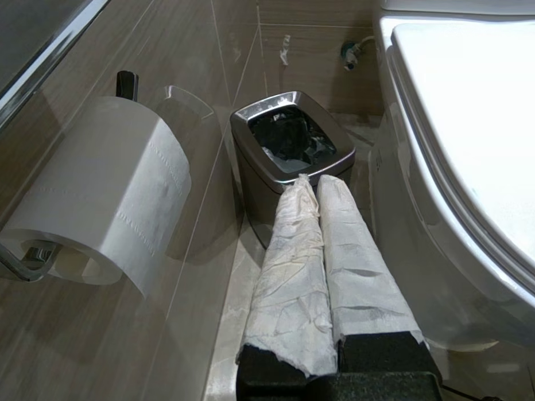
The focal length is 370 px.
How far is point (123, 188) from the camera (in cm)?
20.7
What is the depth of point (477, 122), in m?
0.44
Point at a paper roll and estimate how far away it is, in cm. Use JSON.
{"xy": [101, 189], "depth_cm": 19.8}
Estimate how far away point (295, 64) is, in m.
1.01
